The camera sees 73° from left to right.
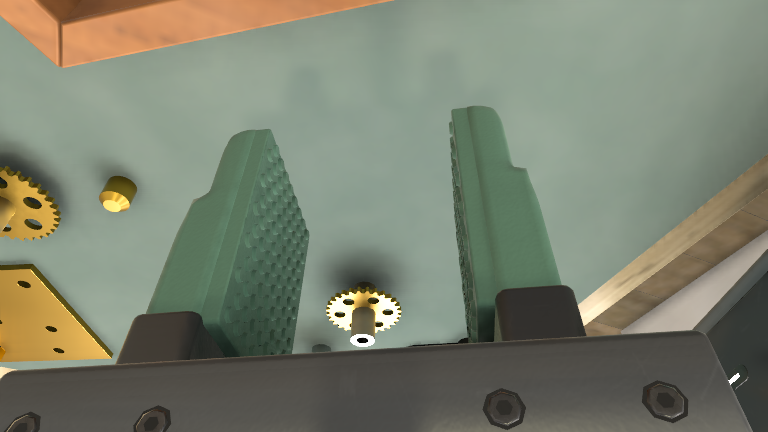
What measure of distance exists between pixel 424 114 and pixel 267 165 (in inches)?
4.92

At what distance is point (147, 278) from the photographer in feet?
1.030

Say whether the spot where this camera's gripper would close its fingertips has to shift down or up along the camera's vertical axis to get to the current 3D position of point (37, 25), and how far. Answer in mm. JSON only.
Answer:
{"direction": "up", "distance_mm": 41}

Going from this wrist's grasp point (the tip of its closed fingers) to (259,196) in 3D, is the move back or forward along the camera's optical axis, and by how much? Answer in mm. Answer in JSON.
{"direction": "back", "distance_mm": 23}

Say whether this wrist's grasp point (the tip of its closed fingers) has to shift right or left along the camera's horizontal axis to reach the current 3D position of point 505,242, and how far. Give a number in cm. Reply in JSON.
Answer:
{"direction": "right", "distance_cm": 2.3}

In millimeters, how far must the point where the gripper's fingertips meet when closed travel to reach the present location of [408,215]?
143

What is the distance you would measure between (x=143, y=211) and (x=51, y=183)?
4.4 centimetres

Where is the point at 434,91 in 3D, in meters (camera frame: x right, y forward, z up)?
(0.021, 0.219, 0.052)

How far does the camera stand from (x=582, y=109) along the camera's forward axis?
0.737 ft

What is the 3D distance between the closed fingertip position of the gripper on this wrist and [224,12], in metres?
0.057

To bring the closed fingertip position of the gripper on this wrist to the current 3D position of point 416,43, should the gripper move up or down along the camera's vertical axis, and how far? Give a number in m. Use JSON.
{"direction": "up", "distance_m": 0.058}

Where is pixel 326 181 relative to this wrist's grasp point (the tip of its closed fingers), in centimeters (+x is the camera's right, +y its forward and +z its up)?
(-2.5, 12.5, 0.8)

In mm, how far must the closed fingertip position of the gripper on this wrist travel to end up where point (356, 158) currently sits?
116

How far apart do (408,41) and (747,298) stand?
0.668ft

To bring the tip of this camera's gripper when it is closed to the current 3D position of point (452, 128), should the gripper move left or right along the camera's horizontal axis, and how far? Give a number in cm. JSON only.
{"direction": "right", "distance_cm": 1.8}

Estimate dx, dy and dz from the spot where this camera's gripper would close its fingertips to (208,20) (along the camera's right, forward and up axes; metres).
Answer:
(-0.043, 0.004, 0.041)

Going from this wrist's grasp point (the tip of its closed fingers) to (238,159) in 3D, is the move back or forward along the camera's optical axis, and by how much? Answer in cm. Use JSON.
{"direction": "back", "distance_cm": 2.0}

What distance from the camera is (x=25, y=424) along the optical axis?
0.220 feet

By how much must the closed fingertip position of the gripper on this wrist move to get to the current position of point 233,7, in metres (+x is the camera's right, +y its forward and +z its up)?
(-0.035, 0.002, 0.044)

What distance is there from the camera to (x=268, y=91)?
0.220 metres
